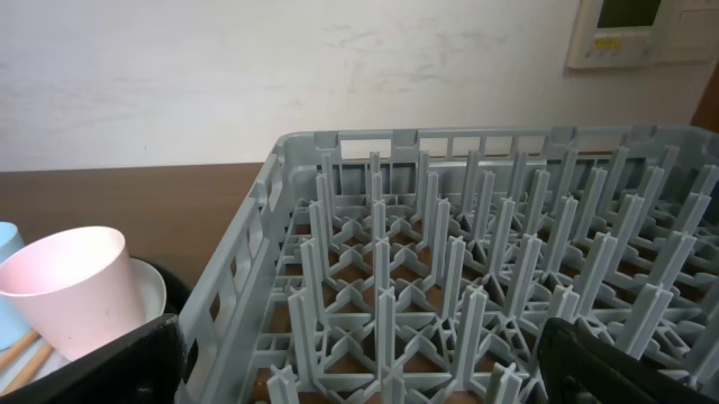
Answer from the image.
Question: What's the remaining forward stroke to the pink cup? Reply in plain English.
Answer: Estimated 11.5 cm.

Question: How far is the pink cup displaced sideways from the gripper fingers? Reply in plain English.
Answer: 18.6 cm to the left or so.

